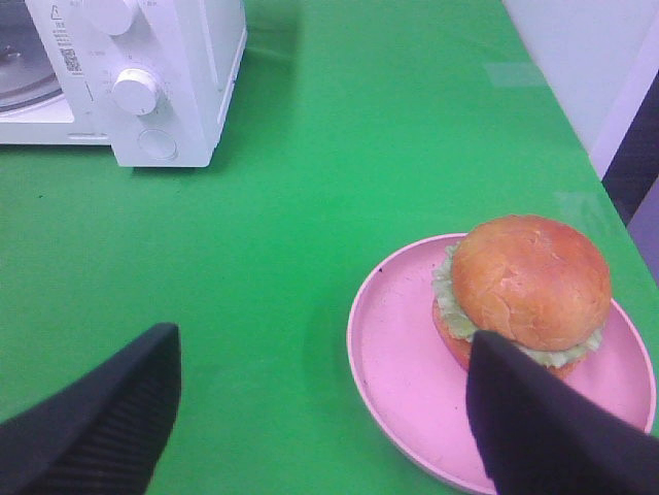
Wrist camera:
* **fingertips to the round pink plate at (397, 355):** 0.278 m
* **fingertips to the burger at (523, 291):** 0.230 m
